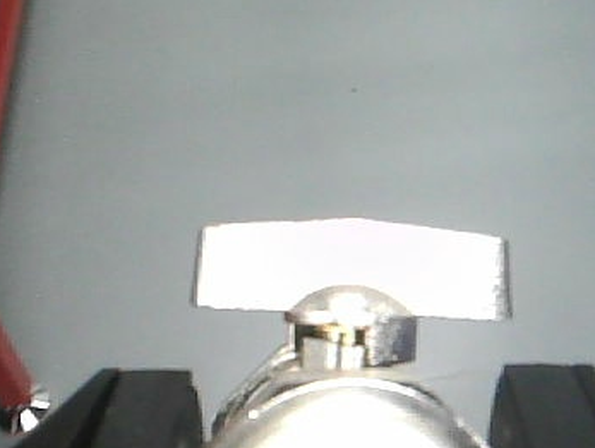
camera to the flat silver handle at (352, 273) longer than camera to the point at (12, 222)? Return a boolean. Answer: false
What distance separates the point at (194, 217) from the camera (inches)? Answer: Depth: 60.3 in.
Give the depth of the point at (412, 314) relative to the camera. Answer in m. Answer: Around 0.137 m.
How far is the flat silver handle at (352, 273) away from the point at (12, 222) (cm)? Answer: About 150.6 cm apart.
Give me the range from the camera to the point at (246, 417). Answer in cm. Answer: Its depth is about 11.1 cm.
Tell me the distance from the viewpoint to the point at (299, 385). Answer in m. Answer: Approximately 0.109 m.
